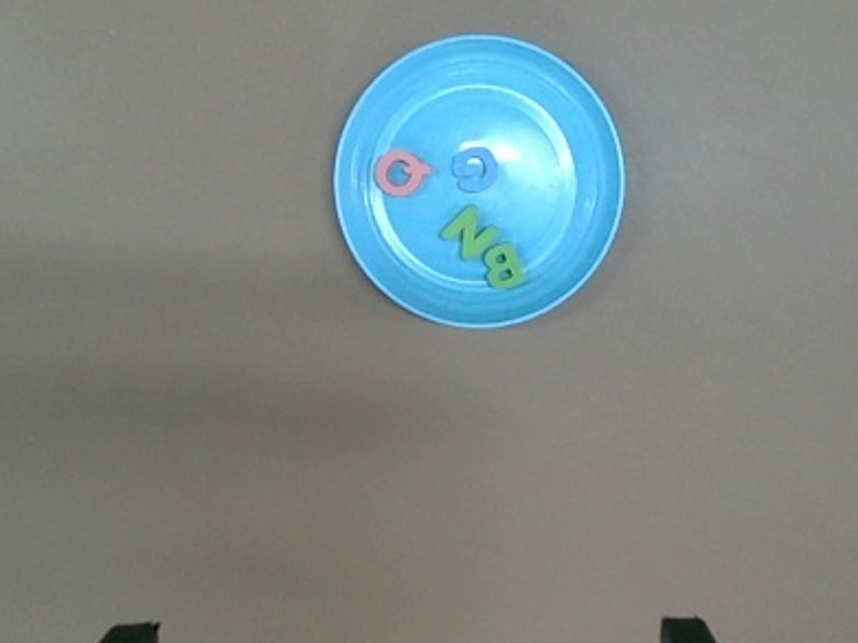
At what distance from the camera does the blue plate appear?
58.6 centimeters.
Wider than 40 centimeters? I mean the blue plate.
No.
